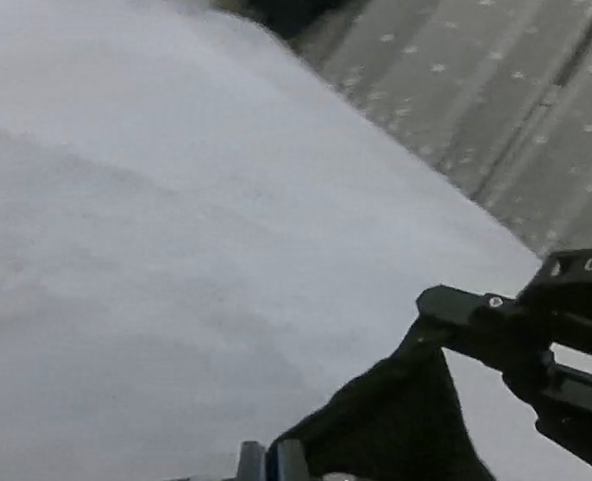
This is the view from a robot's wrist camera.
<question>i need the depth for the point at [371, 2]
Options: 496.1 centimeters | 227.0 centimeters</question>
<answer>227.0 centimeters</answer>
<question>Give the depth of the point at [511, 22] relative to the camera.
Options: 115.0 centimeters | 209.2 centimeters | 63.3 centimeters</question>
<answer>209.2 centimeters</answer>
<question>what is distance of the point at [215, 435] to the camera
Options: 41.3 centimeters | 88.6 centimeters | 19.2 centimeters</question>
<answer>19.2 centimeters</answer>
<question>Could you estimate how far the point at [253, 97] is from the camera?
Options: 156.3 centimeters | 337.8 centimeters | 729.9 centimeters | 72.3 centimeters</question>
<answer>72.3 centimeters</answer>
